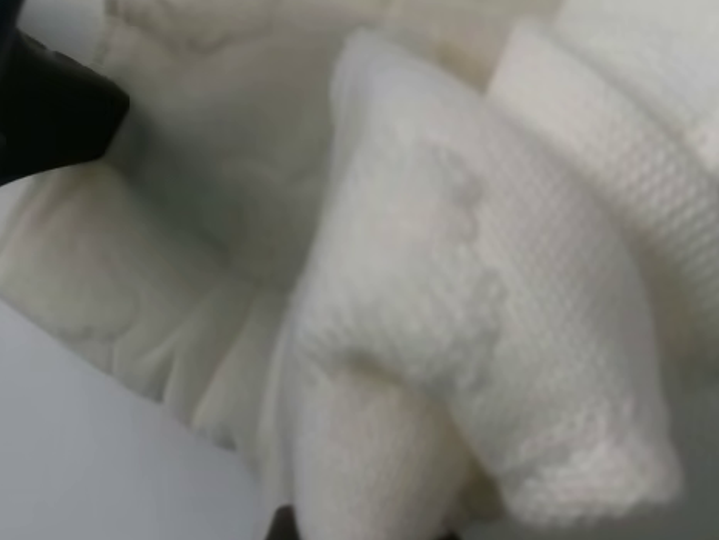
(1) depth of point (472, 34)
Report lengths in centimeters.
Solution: 22.2
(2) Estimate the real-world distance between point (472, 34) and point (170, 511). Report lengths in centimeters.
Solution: 14.8
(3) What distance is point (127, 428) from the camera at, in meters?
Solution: 0.260
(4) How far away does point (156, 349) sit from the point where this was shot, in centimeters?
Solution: 24.7
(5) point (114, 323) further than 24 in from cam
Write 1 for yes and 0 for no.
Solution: 0
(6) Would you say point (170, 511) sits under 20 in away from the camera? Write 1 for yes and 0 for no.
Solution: 1
